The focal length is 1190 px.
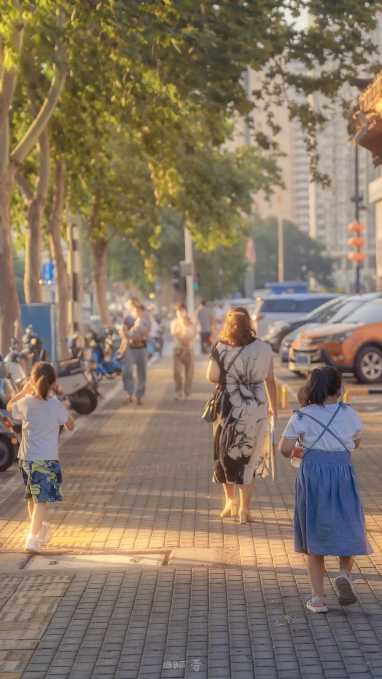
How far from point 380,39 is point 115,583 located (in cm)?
6201

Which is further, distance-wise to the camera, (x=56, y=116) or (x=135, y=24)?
(x=56, y=116)

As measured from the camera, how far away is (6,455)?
12.1m

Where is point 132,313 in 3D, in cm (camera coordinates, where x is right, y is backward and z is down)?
(-98, -1998, -43)

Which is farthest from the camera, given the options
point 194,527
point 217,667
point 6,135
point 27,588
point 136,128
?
point 136,128

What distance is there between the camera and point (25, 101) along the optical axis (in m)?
23.0

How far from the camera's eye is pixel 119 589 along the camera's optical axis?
6.97 meters

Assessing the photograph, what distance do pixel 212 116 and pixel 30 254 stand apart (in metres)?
7.26

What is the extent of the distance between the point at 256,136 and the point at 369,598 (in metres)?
12.6

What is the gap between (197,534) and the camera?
8570 mm

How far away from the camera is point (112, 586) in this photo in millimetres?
7051

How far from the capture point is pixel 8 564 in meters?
7.78

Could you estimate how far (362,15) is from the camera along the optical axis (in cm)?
1480

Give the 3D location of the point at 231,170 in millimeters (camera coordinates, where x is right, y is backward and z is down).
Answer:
(1131, -33031, -4666)

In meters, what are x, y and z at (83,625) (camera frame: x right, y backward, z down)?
(-0.56, -6.23, 1.49)

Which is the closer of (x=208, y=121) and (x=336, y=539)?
(x=336, y=539)

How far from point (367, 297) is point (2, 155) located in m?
11.5

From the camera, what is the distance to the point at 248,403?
893cm

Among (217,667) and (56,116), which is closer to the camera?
(217,667)

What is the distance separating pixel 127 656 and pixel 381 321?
57.6 feet

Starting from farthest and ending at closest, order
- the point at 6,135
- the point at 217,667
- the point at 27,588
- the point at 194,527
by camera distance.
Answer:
the point at 6,135 > the point at 194,527 > the point at 27,588 > the point at 217,667

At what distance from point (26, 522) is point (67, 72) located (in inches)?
431

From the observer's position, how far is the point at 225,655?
221 inches
